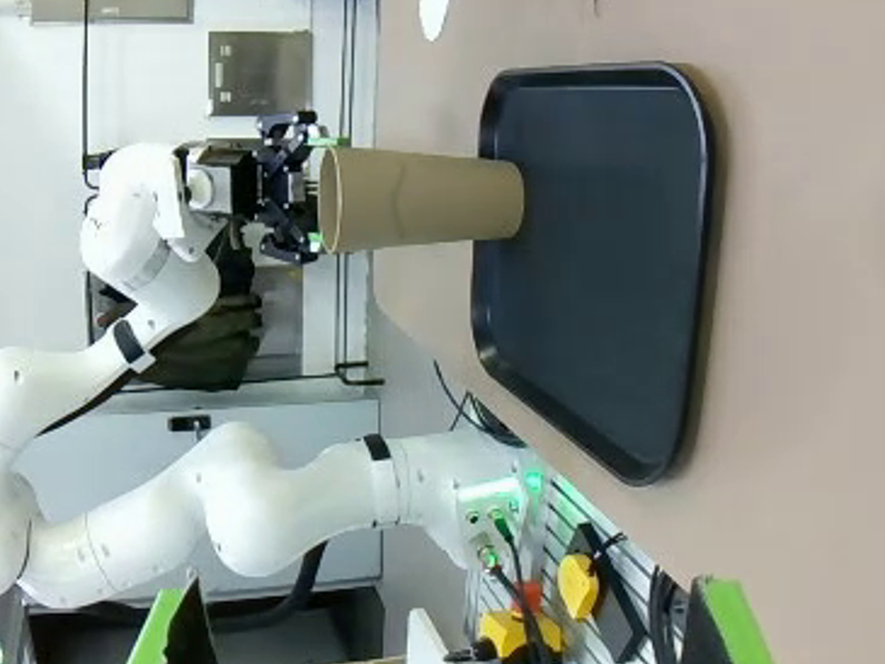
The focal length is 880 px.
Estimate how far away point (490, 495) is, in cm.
105.1
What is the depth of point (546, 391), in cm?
69.0
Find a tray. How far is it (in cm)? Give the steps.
Position in the image: (585, 301)
Edge pixels: (582, 449), (603, 66)
Size in the image = sqrt((603 - 582)**2 + (449 - 66)**2) = 384 px
Actual size ~ 26.5 cm
Distance from the camera = focal length * actual size / size in the image = 880 * 26.5 / 384 = 60.7 cm
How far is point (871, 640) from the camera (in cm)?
36.1
